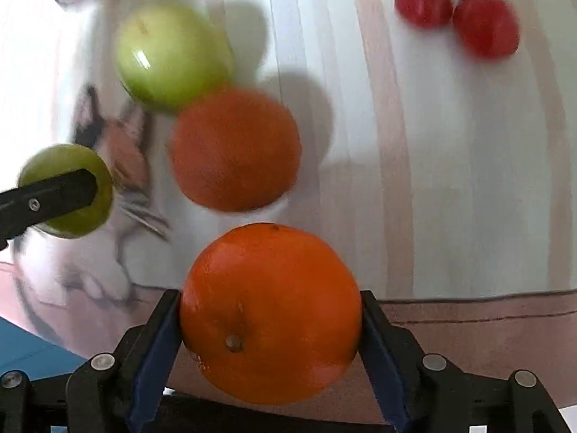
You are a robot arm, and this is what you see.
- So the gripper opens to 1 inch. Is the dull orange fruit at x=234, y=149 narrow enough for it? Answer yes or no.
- no
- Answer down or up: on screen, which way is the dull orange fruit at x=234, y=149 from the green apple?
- down
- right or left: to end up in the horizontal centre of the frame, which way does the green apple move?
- right
